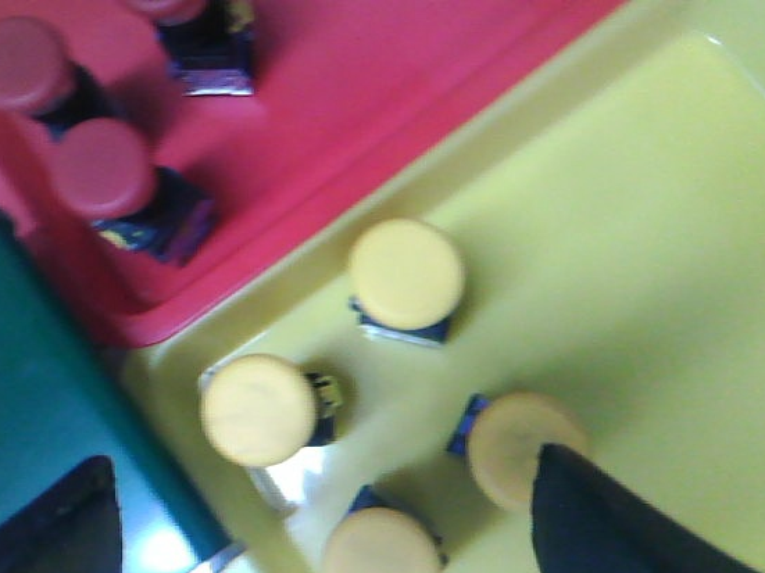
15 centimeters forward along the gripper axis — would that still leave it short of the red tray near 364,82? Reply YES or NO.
YES.
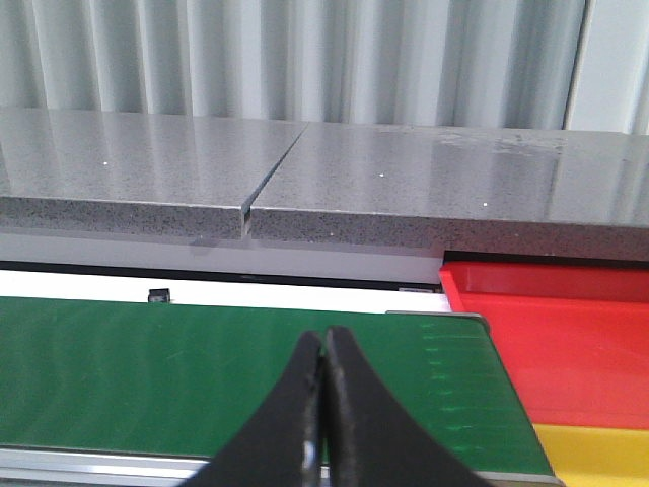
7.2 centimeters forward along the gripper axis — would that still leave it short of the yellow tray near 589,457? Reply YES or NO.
YES.
